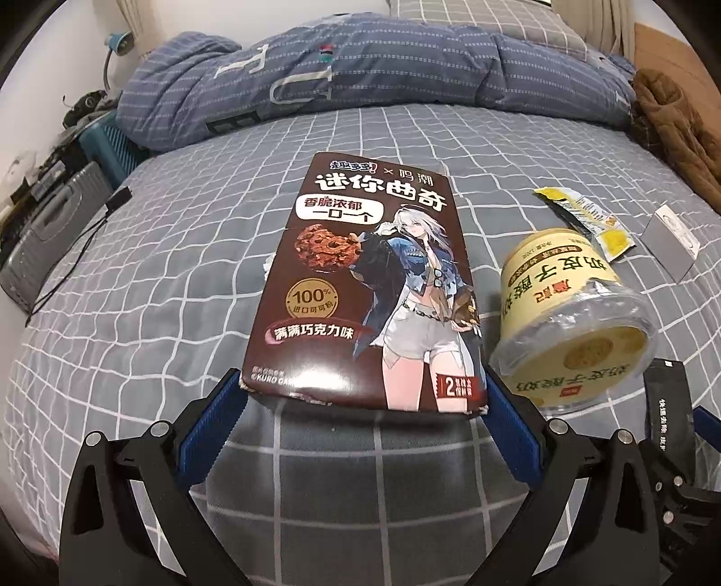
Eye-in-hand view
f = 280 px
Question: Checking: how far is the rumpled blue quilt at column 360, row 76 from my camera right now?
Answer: 0.460 m.

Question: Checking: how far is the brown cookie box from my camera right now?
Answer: 0.107 m.

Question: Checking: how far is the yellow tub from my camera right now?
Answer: 0.073 m.

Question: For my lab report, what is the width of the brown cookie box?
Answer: 0.088 m.

